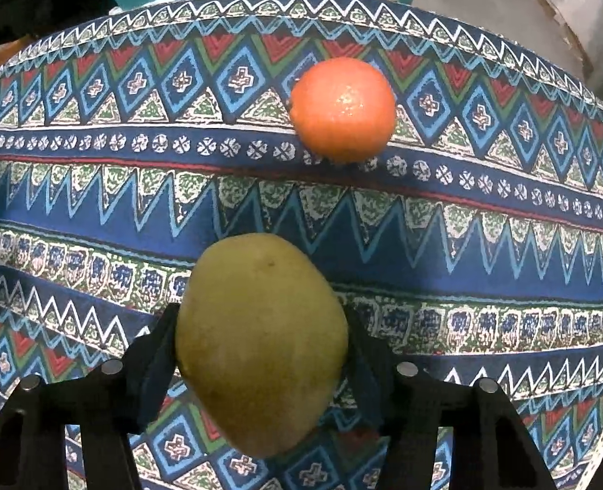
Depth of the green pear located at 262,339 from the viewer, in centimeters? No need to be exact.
8
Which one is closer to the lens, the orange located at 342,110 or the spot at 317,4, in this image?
orange located at 342,110
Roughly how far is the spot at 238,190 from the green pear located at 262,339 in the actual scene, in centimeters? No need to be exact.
9
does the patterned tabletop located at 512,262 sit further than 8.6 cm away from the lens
yes
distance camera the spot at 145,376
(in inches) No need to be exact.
3
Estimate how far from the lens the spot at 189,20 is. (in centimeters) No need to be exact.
14
